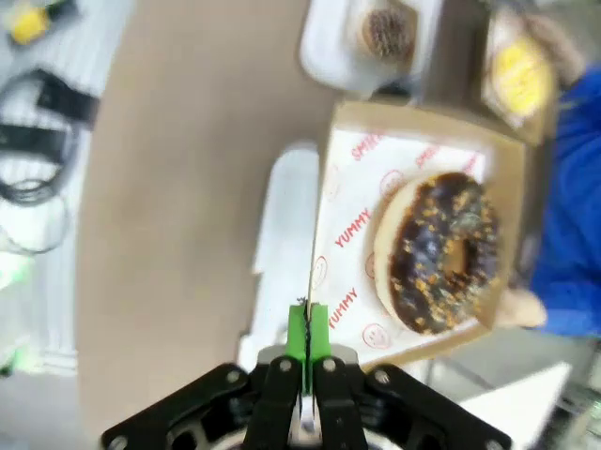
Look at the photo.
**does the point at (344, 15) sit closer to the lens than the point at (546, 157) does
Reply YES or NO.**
YES

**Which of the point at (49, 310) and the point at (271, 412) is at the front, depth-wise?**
the point at (271, 412)

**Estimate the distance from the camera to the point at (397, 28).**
~465 mm

